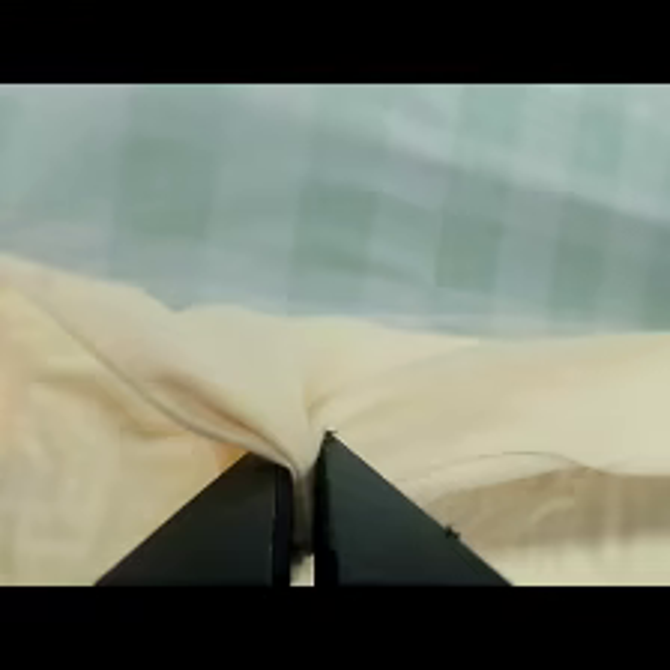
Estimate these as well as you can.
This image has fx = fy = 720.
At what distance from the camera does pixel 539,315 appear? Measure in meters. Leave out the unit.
0.383

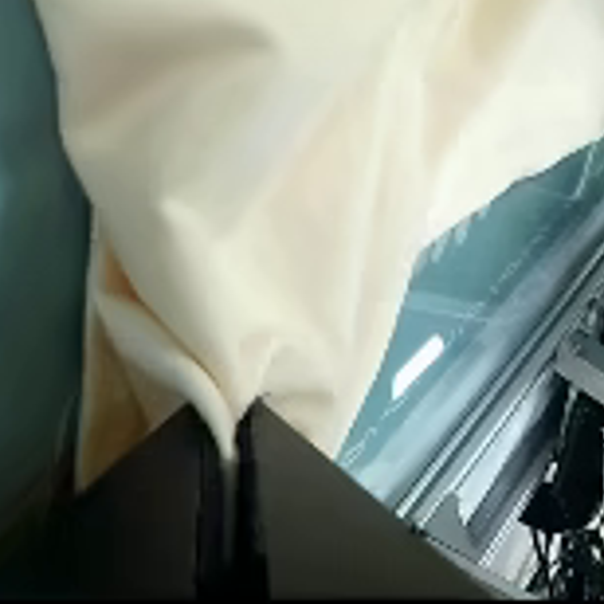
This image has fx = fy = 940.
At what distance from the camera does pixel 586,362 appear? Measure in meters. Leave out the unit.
0.541

